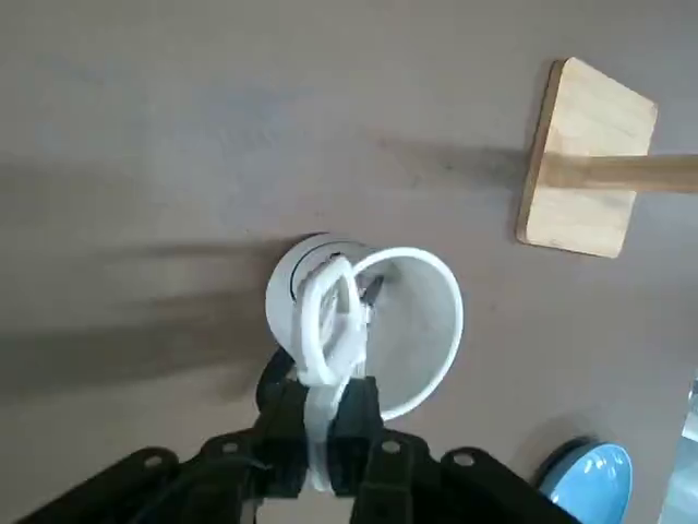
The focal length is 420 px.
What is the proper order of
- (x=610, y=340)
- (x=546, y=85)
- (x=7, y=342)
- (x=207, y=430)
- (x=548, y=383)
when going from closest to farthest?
(x=7, y=342)
(x=207, y=430)
(x=546, y=85)
(x=548, y=383)
(x=610, y=340)

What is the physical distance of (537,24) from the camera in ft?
1.127

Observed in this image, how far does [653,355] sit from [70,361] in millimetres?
649

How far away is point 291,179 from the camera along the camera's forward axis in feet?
0.878

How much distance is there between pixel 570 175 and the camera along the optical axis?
38.2cm

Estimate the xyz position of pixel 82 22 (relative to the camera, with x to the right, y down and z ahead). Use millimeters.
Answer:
(-130, -118, 201)

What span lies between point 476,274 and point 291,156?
0.628 ft

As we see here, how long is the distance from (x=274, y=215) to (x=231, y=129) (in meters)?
0.056

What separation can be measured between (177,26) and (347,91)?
105 millimetres

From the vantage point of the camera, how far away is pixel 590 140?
1.265ft

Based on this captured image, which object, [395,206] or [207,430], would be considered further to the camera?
[395,206]

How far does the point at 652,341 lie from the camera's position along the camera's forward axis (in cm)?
54.8

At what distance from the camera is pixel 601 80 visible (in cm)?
37.7

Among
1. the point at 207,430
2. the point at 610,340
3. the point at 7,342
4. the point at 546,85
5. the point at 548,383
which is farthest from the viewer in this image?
the point at 610,340

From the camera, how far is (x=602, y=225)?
1.390ft

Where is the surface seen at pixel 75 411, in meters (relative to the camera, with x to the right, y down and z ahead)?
(-0.154, 0.080, 0.232)

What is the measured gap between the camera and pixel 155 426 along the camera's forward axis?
25.5 cm

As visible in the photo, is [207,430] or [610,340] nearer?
[207,430]

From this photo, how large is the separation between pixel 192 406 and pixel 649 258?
20.68 inches

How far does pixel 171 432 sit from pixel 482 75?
33.7cm

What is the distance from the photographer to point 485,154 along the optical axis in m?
0.343

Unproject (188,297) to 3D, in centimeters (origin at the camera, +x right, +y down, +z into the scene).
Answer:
(-9.8, 1.8, 25.0)

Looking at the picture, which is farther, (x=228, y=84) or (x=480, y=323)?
(x=480, y=323)
